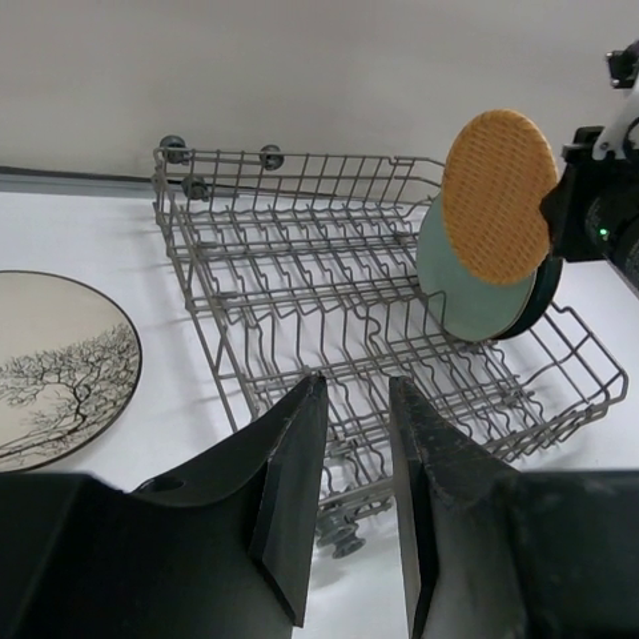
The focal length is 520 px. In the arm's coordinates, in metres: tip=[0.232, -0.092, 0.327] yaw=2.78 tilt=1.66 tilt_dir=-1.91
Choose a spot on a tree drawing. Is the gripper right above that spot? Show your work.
Tree drawing: pixel (80, 385)
Going straight down, the gripper lands: below the image
Error right in the image ≈ -0.164 m
Error up in the image ≈ 0.190 m
Image right, in the arm's axes = (cos(yaw), sin(yaw)) = (cos(2.78), sin(2.78)) = (-0.935, 0.354)
Image up, in the arm's axes = (-sin(yaw), cos(yaw)) = (-0.354, -0.935)
Move = error right × image right + error up × image up = -0.164 × (-0.935, 0.354) + 0.190 × (-0.354, -0.935) = (0.086, -0.236) m
Goal = tip + move = (0.232, -0.092) + (0.086, -0.236) = (0.318, -0.328) m
Distance to move = √(0.086² + (-0.236)²) = 0.251 m
Lined up (within 0.02 m)? 0.251 ≥ 0.02, so no
